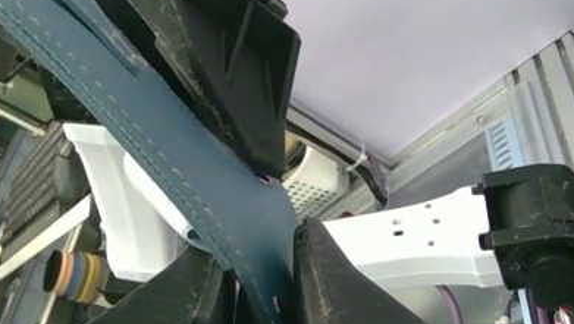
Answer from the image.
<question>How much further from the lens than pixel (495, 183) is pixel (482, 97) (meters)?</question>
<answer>0.310 metres.</answer>
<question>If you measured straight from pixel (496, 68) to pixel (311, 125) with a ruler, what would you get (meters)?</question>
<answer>0.235 metres.</answer>
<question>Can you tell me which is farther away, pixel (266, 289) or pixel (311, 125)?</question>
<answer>Pixel (311, 125).</answer>
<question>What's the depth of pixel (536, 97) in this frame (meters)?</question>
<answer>0.698 metres.</answer>
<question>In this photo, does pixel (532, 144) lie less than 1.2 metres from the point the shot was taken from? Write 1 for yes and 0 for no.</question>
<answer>1</answer>
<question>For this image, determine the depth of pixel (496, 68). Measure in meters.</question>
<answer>0.754 metres.</answer>
